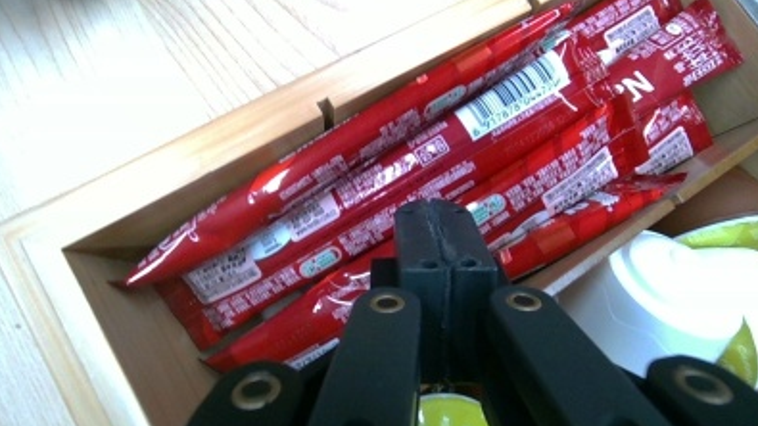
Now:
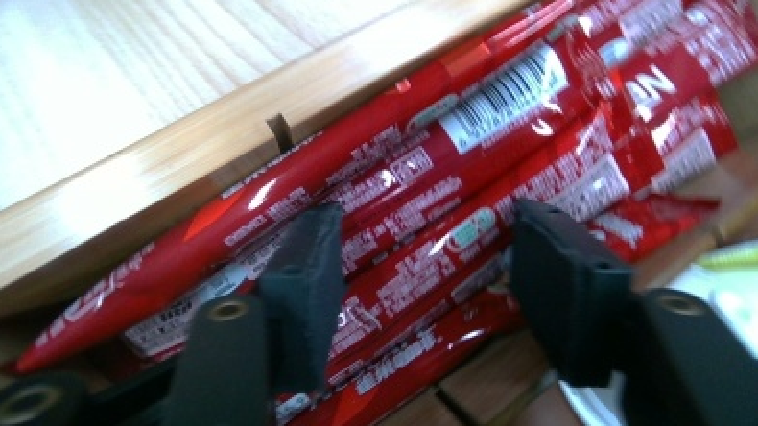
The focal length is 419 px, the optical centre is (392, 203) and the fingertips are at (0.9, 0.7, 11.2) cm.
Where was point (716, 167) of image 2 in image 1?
[692, 158]
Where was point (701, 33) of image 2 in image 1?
[678, 44]
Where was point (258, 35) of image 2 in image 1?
[298, 49]
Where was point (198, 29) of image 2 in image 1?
[250, 45]
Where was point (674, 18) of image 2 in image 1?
[654, 32]
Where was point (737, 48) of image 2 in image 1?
[708, 57]
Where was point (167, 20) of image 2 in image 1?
[226, 37]
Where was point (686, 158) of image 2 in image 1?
[666, 151]
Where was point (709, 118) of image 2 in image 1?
[686, 117]
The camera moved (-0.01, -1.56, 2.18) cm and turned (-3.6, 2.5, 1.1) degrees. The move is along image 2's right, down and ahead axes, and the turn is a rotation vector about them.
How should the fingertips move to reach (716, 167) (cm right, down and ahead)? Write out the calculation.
Same point in image 1: (692, 158)
Lens distortion: small
Without the rotation = (692, 158) rotated by (3.6, -2.5, -1.1) degrees = (667, 127)
Shift in x = 667 − 716 = -49 px
Pixels from centre = 667 − 392 = 275 px
Depth = (focal length × move right − pixels from centre × move ahead) / shift = (419 × (-0.01) − 275 × 2.18) / (-49) = (-4.19 − 599.5) / (-49) = -603.69 / (-49) = 12.3 cm
Right of the camera = (x − centre x) × depth / focal length = (716 − 392) × 12.3 / 419 = 9.5 cm
Down from the camera = (y − centre y) × depth / focal length = (167 − 203) × 12.3 / 419 = -1.1 cm
Offset = (right, down, depth) − fingertips = (9.5, -1.1, 12.3) − (0.9, 0.7, 11.2) = (8.6, -1.8, 1.1) cm
Between the fingers? no
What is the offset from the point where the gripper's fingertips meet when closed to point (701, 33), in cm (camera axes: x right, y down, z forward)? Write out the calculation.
Same point in image 1: (678, 44)
Lens distortion: small
Without the rotation = (678, 44) rotated by (3.6, -2.5, -1.1) degrees = (656, 13)
Shift in x = 656 − 701 = -45 px
Pixels from centre = 656 − 392 = 264 px
Depth = (focal length × move right − pixels from centre × move ahead) / shift = (419 × (-0.01) − 264 × 2.18) / (-45) = (-4.19 − 575.52) / (-45) = -579.71 / (-45) = 12.9 cm
Right of the camera = (x − centre x) × depth / focal length = (701 − 392) × 12.9 / 419 = 9.5 cm
Down from the camera = (y − centre y) × depth / focal length = (33 − 203) × 12.9 / 419 = -5.2 cm
Offset = (right, down, depth) − fingertips = (9.5, -5.2, 12.9) − (0.9, 0.7, 11.2) = (8.6, -5.9, 1.7) cm
Between the fingers? no
